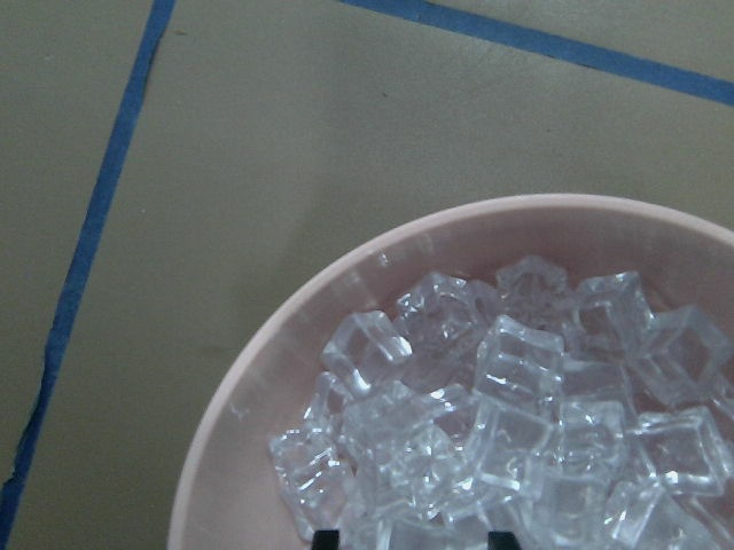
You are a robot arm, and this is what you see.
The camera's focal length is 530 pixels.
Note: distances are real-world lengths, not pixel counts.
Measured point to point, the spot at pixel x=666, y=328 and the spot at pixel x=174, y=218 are 202 millimetres apart.
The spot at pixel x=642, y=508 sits 171 millimetres from the camera.
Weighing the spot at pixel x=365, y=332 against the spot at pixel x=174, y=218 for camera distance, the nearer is the spot at pixel x=365, y=332.
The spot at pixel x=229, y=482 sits 162 millimetres from the camera.
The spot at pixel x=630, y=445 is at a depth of 173 millimetres.
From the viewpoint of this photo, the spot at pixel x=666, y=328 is 174 millimetres away.
